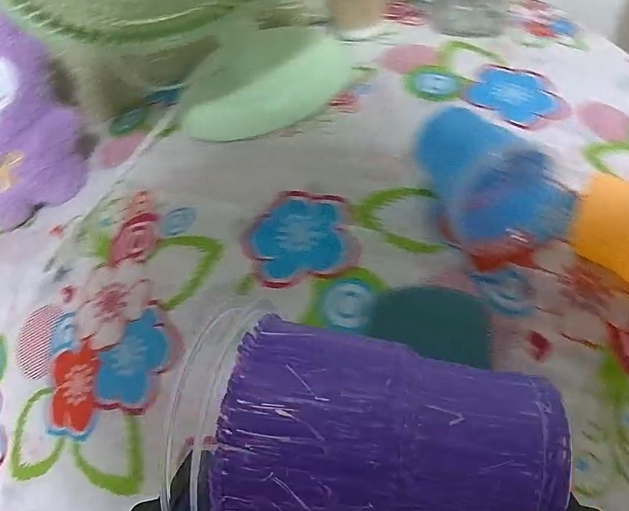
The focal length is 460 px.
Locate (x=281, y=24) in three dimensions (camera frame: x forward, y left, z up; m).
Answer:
(0.478, 0.043, 0.269)

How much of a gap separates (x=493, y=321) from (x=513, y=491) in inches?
7.12

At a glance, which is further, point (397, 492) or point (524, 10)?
point (524, 10)

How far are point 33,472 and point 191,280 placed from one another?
0.18m

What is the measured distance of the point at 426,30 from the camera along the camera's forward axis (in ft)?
1.43

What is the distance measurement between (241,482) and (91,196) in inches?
15.61

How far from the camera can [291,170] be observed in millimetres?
345

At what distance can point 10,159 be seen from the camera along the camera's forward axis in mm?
351

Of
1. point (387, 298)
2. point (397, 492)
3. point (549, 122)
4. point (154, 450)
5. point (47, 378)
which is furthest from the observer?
point (549, 122)

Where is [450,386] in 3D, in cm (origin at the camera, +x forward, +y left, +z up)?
(8.6, -2.7, -2.6)

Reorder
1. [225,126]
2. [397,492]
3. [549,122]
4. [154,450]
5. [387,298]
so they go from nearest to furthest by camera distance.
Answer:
[397,492] < [387,298] < [154,450] < [549,122] < [225,126]

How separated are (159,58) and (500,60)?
352 mm

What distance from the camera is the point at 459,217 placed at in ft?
0.78

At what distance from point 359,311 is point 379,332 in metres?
0.06

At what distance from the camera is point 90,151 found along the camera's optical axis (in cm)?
44.6

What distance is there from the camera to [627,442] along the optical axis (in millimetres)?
182

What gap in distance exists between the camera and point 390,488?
7.2 cm

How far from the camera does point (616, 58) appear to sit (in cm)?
36.5

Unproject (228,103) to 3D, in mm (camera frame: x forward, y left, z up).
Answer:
(389, 78, 138)

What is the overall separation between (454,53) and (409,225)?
222 mm

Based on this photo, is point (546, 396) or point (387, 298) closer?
point (546, 396)

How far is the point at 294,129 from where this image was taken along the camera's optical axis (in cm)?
37.4

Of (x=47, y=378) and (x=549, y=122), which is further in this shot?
(x=549, y=122)
